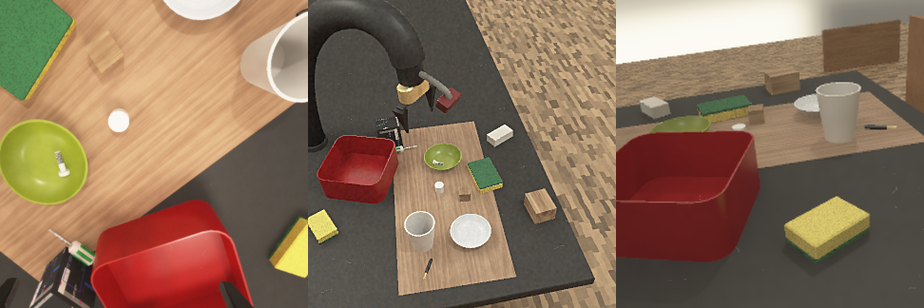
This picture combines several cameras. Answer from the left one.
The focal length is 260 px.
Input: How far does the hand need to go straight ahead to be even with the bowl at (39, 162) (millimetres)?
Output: Approximately 250 millimetres.
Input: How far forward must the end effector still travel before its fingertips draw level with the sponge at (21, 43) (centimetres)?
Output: Approximately 23.4 centimetres.
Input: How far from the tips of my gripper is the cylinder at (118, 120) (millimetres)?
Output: Approximately 233 millimetres.
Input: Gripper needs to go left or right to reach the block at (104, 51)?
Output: Left.
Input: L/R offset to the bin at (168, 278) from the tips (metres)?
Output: Right 0.078 metres.
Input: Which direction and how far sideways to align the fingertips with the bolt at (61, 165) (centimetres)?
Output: Left 8.3 centimetres.
